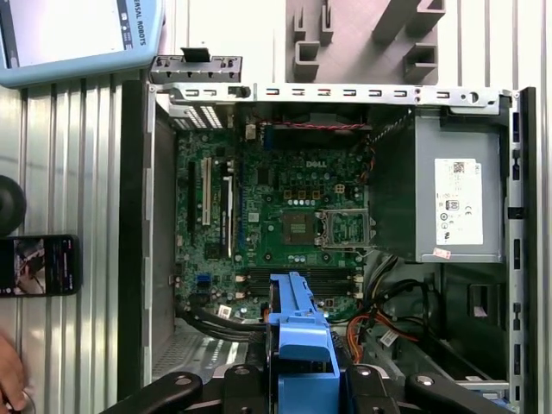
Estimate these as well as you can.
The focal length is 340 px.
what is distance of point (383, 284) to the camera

About 44.8 cm from the camera.

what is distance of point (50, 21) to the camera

About 43.5 cm from the camera.

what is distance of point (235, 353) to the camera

About 38.6 cm from the camera.

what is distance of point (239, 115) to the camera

About 35.6 cm from the camera.

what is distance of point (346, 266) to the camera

About 44.3 cm from the camera.

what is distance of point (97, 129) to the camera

About 45.8 cm from the camera.

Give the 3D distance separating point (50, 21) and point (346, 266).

49.5 cm or so.

